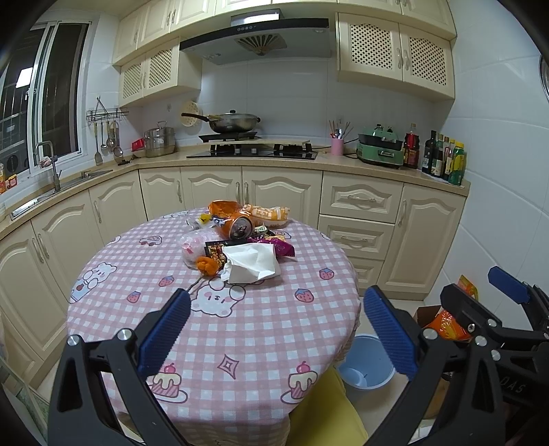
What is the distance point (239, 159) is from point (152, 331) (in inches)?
40.41

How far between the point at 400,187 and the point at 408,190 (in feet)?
0.163

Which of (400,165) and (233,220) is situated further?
(400,165)

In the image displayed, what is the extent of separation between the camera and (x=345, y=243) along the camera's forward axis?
1.078 m

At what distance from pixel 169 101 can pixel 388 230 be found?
6.616 ft

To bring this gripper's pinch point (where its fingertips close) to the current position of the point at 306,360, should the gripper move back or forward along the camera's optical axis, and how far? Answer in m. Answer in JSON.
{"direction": "forward", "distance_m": 0.076}

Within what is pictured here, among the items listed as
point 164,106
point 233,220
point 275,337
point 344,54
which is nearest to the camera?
point 275,337

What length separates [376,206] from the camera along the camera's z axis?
94.8 cm

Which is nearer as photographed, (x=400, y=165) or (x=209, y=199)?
(x=400, y=165)

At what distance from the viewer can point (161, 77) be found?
1.108m

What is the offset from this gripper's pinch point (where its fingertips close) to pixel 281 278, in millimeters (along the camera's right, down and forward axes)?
(10, 45, 212)

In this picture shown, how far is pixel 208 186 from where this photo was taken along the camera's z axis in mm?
1126

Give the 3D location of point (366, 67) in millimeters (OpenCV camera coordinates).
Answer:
(507, -906, 838)

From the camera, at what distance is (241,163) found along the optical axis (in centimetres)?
101.9

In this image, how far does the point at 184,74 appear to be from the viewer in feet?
3.743

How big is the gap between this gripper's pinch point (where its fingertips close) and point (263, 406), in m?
0.144

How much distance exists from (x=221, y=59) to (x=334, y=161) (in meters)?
1.193

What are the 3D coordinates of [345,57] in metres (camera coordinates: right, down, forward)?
(0.386, -0.964, 0.839)

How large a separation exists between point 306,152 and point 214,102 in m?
0.903

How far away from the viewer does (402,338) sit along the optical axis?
0.067m

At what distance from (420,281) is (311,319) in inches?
46.49

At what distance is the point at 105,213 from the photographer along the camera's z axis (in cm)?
97.8

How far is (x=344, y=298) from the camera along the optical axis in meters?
0.297

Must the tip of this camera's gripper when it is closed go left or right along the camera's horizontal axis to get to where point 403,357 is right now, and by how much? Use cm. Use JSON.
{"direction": "right", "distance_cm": 5.2}

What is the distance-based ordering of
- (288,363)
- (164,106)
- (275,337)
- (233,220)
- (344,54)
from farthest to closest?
(164,106) > (344,54) > (233,220) > (275,337) > (288,363)

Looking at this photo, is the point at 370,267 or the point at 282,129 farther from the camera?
the point at 282,129

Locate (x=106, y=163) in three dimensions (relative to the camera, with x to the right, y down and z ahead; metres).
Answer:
(-1.475, -0.581, 1.323)
